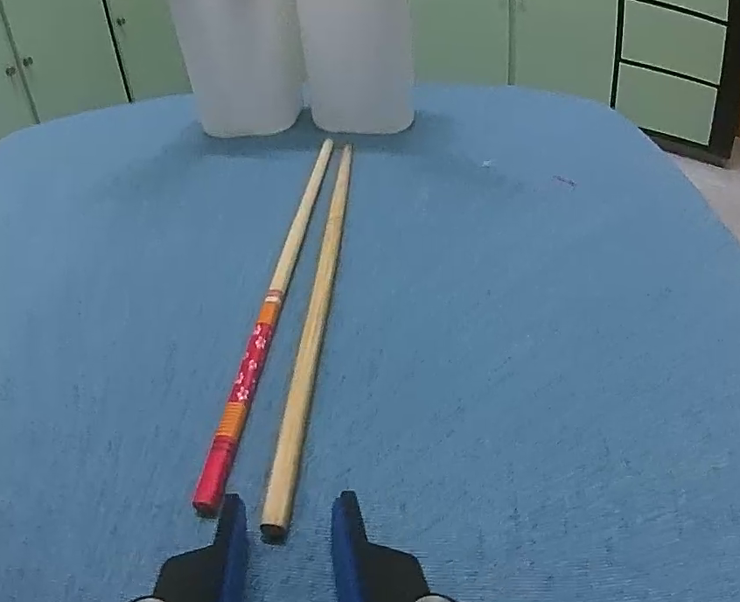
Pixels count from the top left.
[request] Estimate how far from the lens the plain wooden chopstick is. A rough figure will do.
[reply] 176 mm, roughly.
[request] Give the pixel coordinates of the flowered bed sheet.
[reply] This photo doesn't show any flowered bed sheet.
